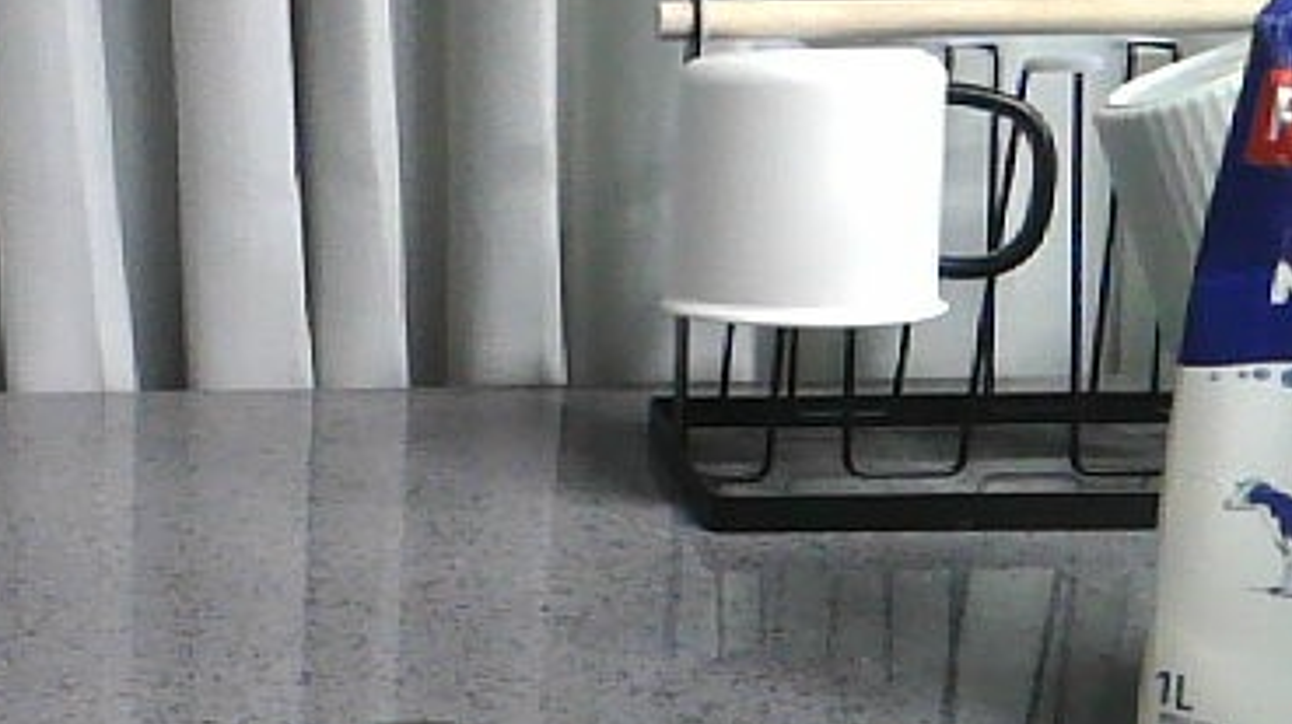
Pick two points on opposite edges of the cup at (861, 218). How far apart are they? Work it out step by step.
Real size ≈ 8.7 cm
Opposite edges: (861, 50), (861, 323)
Size in the image = 323 − 50 = 273 px
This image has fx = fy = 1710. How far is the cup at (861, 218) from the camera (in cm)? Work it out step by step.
Depth = focal length × real size ÷ size in the image = 1710 × 8.7 ÷ 273 = 54.5 cm
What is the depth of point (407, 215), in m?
0.798
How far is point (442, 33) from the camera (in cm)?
78.2
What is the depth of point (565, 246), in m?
0.809
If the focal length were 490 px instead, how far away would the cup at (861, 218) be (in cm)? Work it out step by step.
Depth = focal length × real size ÷ size in the image = 490 × 8.7 ÷ 273 = 15.6 cm
